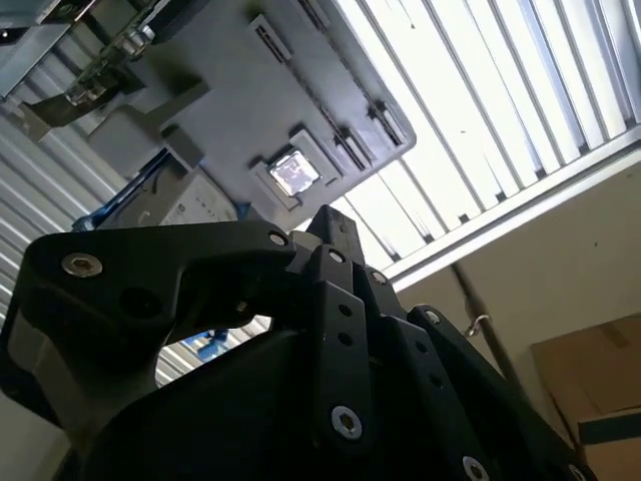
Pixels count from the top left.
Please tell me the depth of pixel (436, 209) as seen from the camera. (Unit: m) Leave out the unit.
0.390
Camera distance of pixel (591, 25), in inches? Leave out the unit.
12.0
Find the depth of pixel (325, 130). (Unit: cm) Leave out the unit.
34.0
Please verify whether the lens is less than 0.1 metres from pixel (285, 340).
yes
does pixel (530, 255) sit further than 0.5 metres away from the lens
yes
